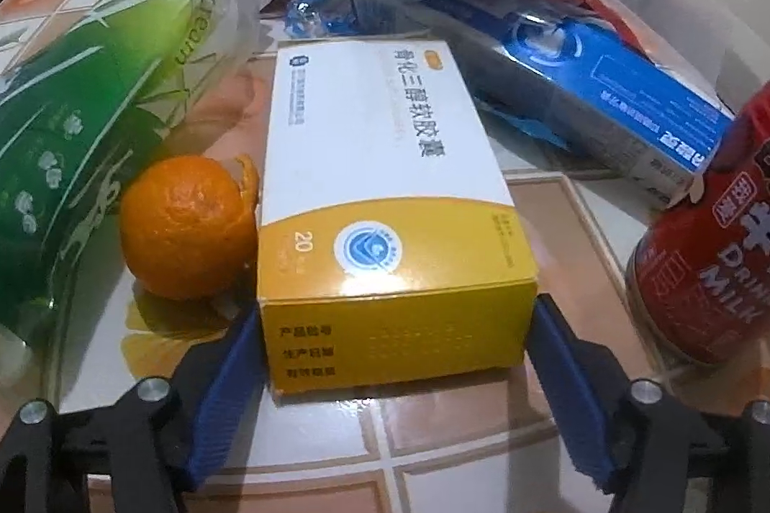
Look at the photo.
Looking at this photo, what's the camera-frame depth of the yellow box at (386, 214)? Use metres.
0.118 metres

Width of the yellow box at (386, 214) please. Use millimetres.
71 millimetres

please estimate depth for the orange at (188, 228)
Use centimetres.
10.7 centimetres

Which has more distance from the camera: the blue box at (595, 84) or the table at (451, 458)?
the blue box

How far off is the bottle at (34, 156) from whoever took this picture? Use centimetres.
8.5 centimetres

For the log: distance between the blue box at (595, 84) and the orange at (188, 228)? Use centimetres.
16.4 centimetres

